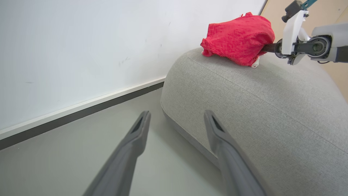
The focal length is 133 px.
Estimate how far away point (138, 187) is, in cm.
39.5
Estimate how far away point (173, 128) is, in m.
0.604
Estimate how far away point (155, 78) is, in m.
0.755
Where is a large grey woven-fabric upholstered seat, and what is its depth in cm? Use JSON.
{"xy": [258, 108], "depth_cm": 30.4}
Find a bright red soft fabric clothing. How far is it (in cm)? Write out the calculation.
Location: (237, 41)
Edges: (208, 29), (274, 46)
Span in pixels = √((274 - 208)² + (46 - 29)²) = 68 px
Physical span ≈ 17.5 cm
Depth = focal length · physical span / span in pixels = 133 · 17.5 / 68 = 34.2 cm
